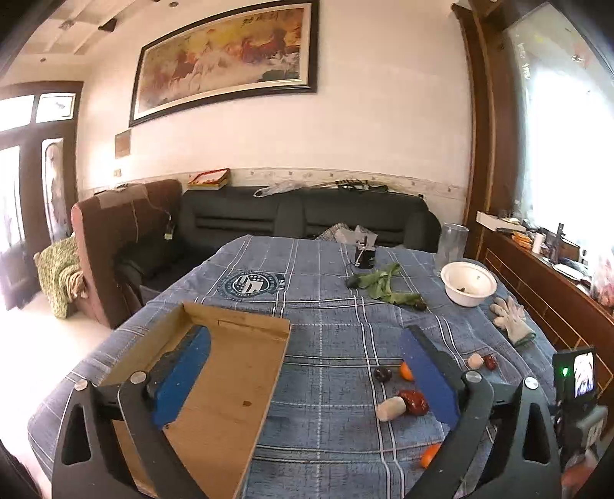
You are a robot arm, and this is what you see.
In this image, the depth of pixel (163,393) is roughly 0.06 metres.
The range from the camera to pixel (351,165) is 1.53 metres.
From the viewpoint of this photo, pixel (255,144) is 1.58 metres away.
Between pixel (112,263) and pixel (413,183), the one lying at greater depth is pixel (413,183).
Pixel (163,393) lies at a distance from pixel (437,129) of about 1.87 metres.
